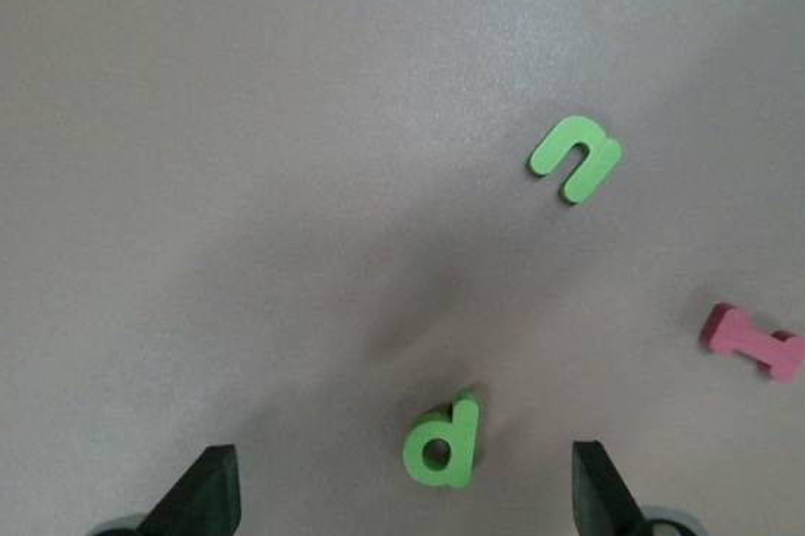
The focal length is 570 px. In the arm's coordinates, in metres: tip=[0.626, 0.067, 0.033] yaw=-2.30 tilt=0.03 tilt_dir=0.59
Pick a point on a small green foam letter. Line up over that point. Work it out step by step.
Small green foam letter: at (435, 429)
Where the gripper would land: (415, 401)
Gap right in the image ≈ 0.008 m
Gap up in the image ≈ -0.008 m
Image right, in the arm's axes = (cos(yaw), sin(yaw)) = (cos(-2.30), sin(-2.30)) = (-0.666, -0.746)
Image up, in the arm's axes = (-sin(yaw), cos(yaw)) = (0.746, -0.666)
Move = gap right · image right + gap up · image up = 0.008 · (-0.666, -0.746) + (-0.008) · (0.746, -0.666) = (-0.011, -0.001) m
New position = tip + move = (0.626, 0.067) + (-0.011, -0.001) = (0.615, 0.066) m
Distance to move = √((-0.011)² + (-0.001)²) = 0.011 m
Lined up already (within 0.02 m)? 0.011 < 0.02, so yes
